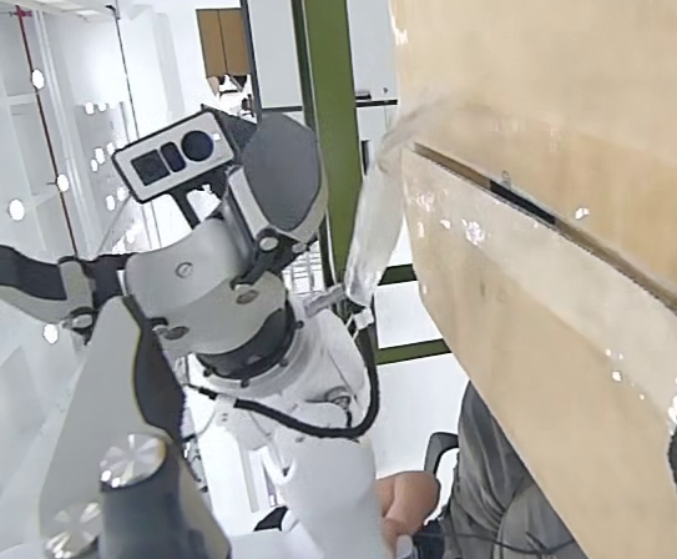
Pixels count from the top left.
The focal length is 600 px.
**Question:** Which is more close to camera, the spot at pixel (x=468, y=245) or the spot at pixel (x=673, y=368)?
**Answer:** the spot at pixel (x=673, y=368)

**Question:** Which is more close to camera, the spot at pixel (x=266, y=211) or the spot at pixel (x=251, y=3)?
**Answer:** the spot at pixel (x=266, y=211)

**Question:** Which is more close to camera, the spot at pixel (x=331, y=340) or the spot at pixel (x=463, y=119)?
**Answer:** the spot at pixel (x=463, y=119)

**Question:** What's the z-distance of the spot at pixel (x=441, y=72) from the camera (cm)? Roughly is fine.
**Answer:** 26 cm

